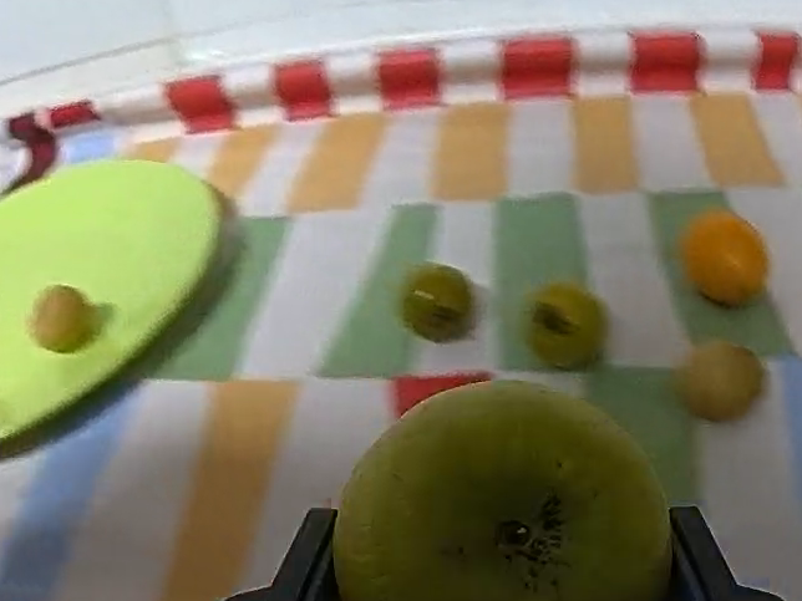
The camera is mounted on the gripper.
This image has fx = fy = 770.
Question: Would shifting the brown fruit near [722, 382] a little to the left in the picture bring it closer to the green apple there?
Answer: Yes.

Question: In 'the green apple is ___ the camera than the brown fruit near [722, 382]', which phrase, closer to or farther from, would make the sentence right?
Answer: Closer to.

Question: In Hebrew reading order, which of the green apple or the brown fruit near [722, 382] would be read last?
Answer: The green apple.

